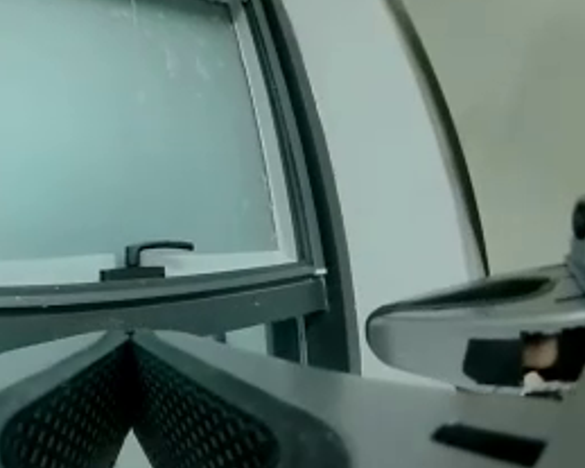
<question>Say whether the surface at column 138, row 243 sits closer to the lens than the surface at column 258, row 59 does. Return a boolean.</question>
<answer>True</answer>
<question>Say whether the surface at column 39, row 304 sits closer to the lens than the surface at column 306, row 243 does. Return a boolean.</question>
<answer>True</answer>
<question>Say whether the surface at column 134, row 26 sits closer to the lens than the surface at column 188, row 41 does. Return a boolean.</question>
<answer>True</answer>
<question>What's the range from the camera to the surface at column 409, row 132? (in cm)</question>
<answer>69.1</answer>
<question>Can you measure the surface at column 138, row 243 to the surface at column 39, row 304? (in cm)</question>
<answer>22.9</answer>
